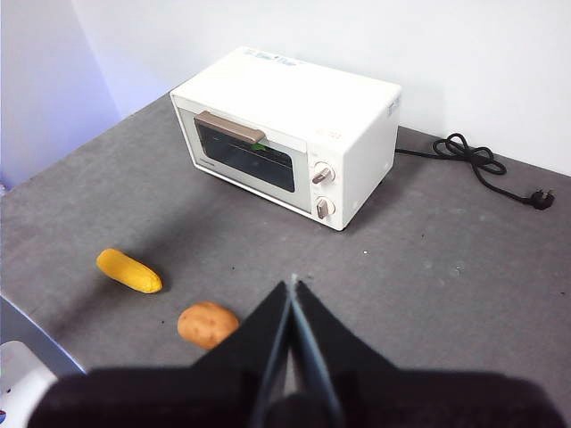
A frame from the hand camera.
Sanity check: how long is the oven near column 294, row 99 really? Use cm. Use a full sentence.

The length of the oven near column 294, row 99 is about 42.8 cm.

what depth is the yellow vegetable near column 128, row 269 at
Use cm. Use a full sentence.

The camera sees the yellow vegetable near column 128, row 269 at a depth of 66.3 cm.

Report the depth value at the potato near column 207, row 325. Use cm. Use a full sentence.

The potato near column 207, row 325 has a depth from the camera of 56.7 cm.

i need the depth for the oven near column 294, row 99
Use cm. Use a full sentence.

Measured from the camera, the oven near column 294, row 99 is 67.7 cm away.

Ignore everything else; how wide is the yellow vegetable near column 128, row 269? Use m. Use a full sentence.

A gripper closing on the yellow vegetable near column 128, row 269 needs an opening of about 0.042 m.

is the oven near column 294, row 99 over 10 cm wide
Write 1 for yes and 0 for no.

1

